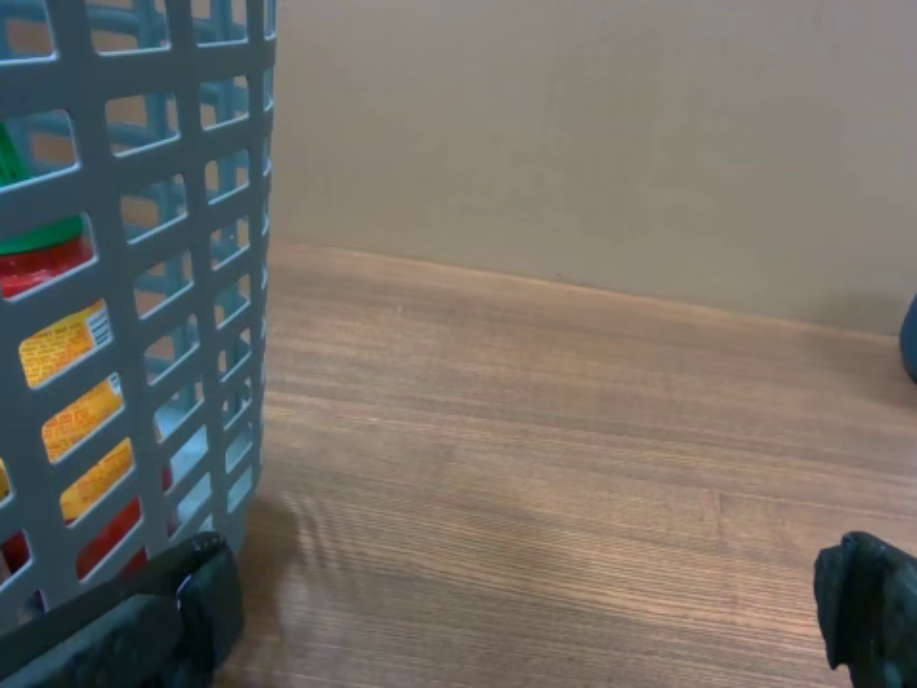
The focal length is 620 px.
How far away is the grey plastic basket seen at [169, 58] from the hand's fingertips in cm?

About 15.6 cm.

